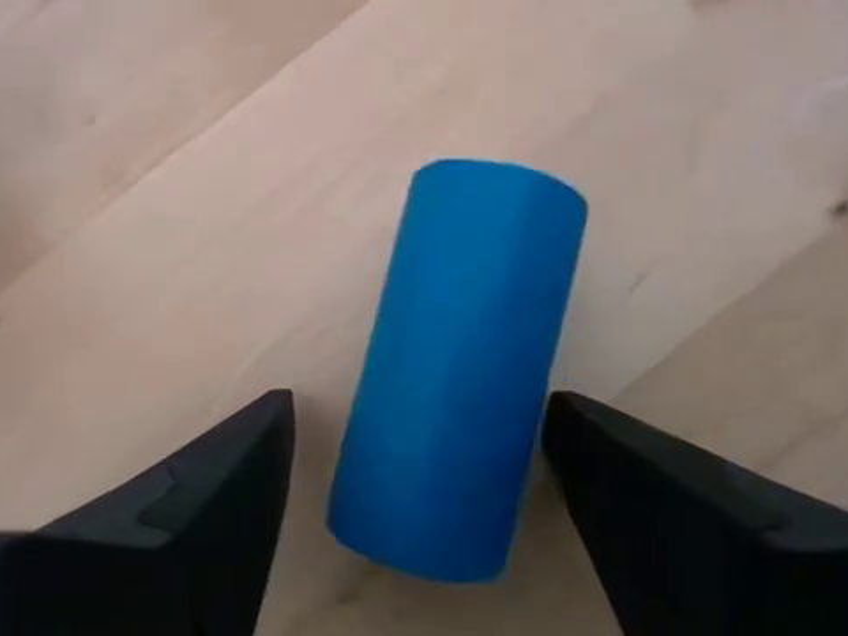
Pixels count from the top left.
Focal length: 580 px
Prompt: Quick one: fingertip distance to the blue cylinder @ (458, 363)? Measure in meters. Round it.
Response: About 0.03m.

